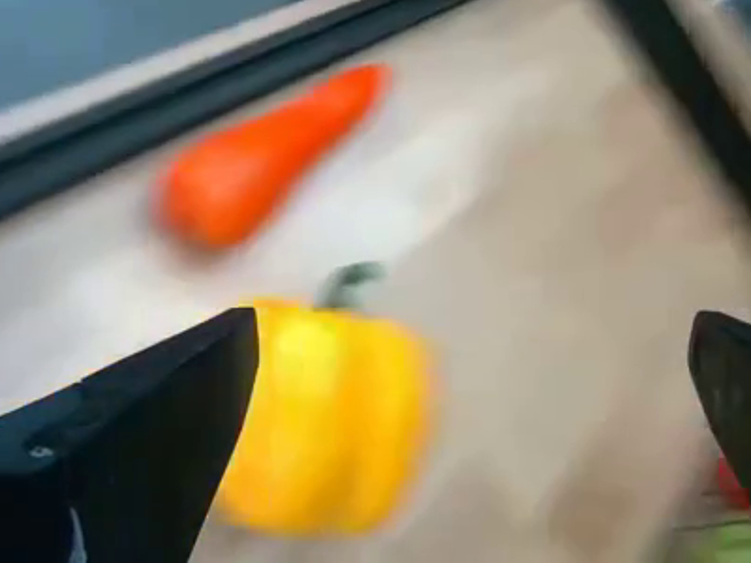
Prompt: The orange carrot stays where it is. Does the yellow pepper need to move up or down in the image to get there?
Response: up

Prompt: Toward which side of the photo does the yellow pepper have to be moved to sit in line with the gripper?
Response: right

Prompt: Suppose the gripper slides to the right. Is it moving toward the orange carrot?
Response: no

